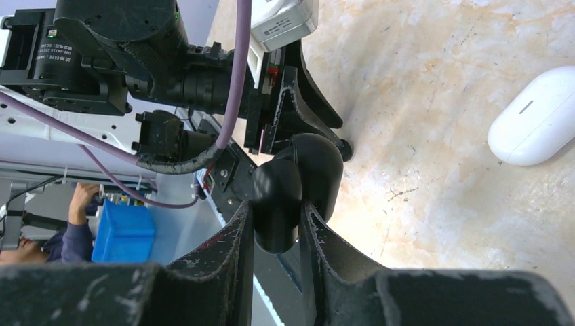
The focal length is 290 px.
Depth to the glossy black charging case at pixel [293, 193], please.
It's about 0.124 metres away.
Depth to the point at [247, 239], please.
The camera is 0.101 metres from the point at [247, 239].
I wonder if the point at [381, 203] is further away from the camera than the point at [169, 252]. Reply YES or NO.
NO
What is the distance between the camera and the point at [231, 149]?
Roughly 0.523 metres.
please estimate depth for the point at [146, 140]
The point at [146, 140] sits about 0.458 metres away.
Not the pixel distance, the real one: how far is the glossy black charging case at pixel [293, 193] from the point at [500, 259]?
About 0.176 metres.
Can you estimate how far the point at [169, 252] is from the point at [33, 39]?
Looks like 0.566 metres.
Check whether the distance from the camera to the point at [500, 259] is below 0.14 metres. Reply YES or NO.
NO
